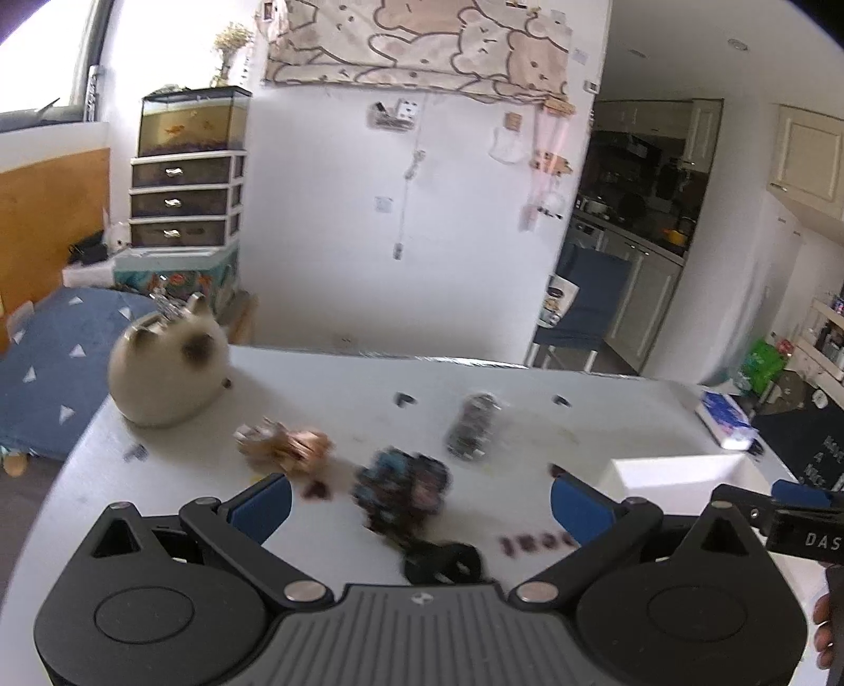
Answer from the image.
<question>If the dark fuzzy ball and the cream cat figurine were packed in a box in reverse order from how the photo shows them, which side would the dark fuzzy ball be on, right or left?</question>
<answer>left</answer>
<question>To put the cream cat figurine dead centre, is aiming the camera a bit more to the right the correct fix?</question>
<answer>no</answer>
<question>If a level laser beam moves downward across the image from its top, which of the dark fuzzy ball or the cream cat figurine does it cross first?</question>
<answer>the cream cat figurine</answer>
